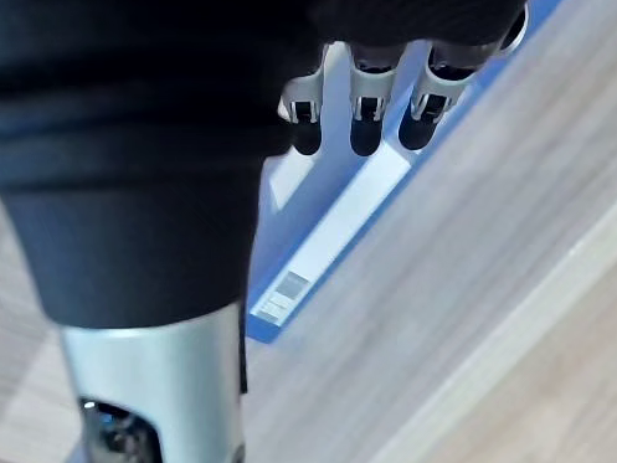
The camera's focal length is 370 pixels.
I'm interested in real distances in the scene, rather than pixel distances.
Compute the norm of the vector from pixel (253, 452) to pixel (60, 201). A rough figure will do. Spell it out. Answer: Two hundred sixty-one millimetres
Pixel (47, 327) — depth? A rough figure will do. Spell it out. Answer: Four hundred sixty-six millimetres
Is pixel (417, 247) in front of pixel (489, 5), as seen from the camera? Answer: No
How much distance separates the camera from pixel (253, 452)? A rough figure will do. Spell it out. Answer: Two hundred fifty-nine millimetres
